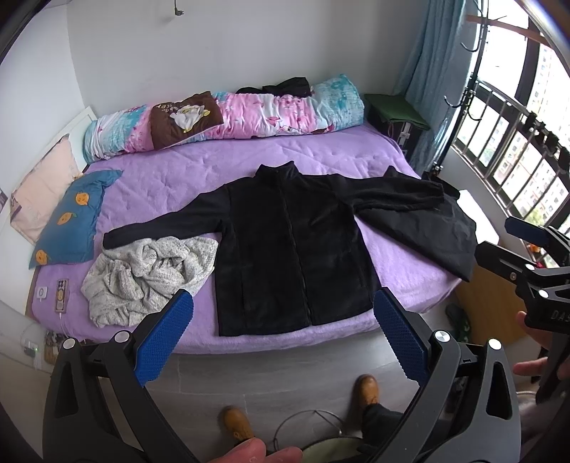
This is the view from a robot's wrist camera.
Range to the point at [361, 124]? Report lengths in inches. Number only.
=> 49.8
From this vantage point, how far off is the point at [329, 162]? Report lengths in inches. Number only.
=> 43.2
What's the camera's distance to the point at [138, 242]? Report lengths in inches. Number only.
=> 25.2
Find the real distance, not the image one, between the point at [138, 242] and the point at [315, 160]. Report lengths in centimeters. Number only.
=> 91.6
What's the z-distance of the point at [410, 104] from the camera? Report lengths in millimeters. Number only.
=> 1303
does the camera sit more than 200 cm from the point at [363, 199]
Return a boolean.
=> False
